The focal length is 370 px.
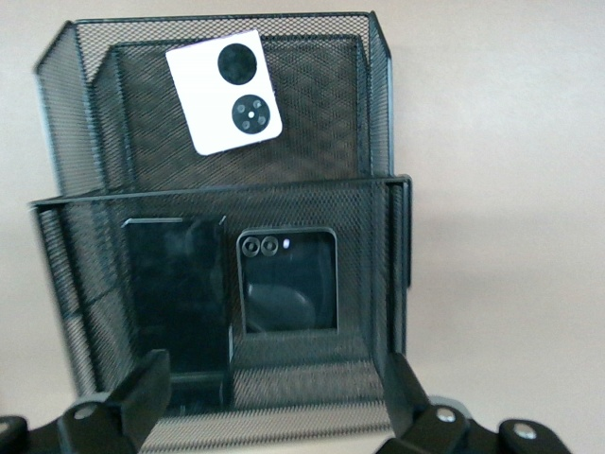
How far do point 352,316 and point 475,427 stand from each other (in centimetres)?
32.1

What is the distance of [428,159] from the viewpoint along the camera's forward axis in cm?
40.1

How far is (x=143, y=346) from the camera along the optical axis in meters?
0.280

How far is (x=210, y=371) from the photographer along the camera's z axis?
11.43 inches

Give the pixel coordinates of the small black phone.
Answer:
(289,281)

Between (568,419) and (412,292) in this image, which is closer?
(412,292)

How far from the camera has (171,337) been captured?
27.9 centimetres

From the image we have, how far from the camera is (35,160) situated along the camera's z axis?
1.229ft

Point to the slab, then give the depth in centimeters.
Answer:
(176,293), 27.1 centimeters

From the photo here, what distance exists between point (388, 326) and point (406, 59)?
0.888 feet

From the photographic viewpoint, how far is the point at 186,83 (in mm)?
291

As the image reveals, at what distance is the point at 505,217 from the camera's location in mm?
420

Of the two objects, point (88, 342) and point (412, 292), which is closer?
point (88, 342)

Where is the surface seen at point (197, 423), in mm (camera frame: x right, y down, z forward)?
(-89, 160, 299)

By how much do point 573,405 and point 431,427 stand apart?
0.528m

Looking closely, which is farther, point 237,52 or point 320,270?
point 320,270

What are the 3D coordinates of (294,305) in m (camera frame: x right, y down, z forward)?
(-0.012, 0.087, 0.417)

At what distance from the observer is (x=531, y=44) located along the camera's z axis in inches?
15.05

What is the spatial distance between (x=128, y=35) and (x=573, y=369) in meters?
0.626
